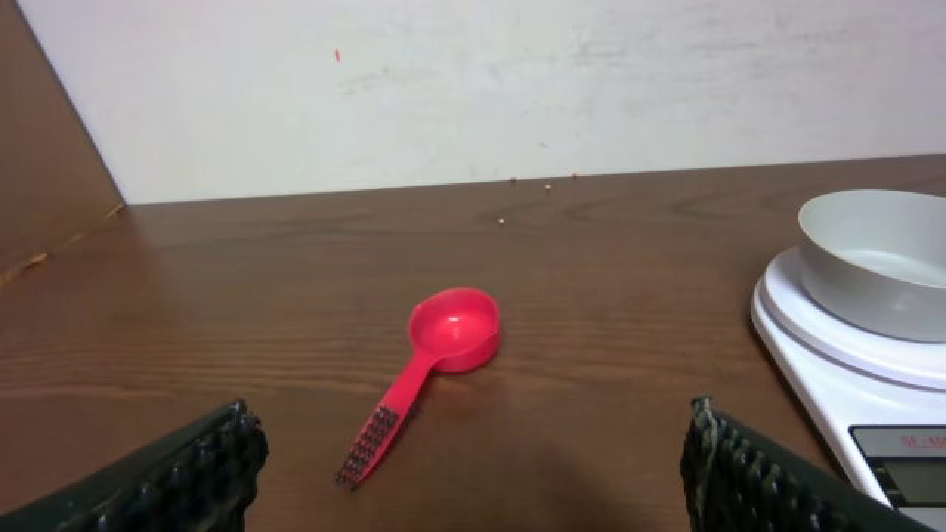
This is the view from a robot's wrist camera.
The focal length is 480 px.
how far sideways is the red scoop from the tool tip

17 mm left

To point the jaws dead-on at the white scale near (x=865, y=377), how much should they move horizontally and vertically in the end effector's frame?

220 mm right, 103 mm down

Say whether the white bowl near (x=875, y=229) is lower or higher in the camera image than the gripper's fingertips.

higher

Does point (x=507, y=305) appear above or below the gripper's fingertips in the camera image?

above

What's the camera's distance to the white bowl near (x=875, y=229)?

329 mm

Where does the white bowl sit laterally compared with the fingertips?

276 mm right

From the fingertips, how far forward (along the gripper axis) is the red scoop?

237 mm

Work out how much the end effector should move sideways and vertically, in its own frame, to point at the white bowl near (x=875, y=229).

276 mm right, 50 mm down

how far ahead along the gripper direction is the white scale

144 mm

